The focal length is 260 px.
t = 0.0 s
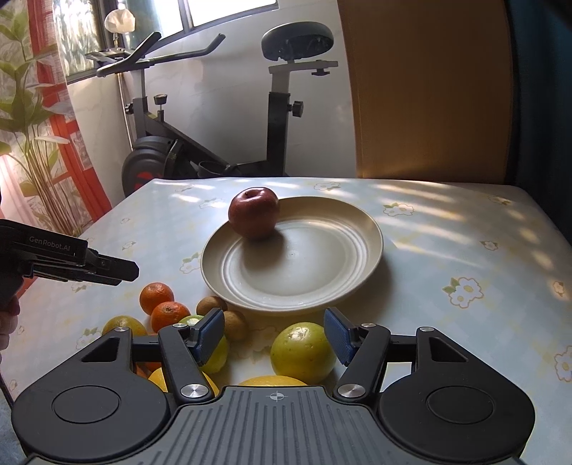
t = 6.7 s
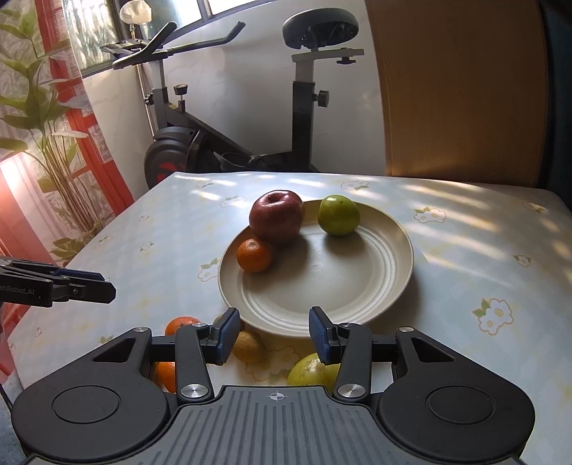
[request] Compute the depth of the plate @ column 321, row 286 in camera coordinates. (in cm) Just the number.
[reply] 25.7
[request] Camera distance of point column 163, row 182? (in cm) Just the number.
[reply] 64.0
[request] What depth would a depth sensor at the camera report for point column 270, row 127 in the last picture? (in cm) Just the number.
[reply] 109.7
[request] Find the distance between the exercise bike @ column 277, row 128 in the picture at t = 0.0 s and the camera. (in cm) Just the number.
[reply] 78.5
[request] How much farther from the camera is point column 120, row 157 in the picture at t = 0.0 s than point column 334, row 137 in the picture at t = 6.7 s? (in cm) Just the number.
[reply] 18.6
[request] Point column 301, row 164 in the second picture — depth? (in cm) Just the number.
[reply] 84.8
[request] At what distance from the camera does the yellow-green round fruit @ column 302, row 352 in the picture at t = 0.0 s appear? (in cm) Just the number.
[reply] 16.7
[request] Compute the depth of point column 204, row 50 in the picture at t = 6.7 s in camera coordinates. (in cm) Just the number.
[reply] 92.5
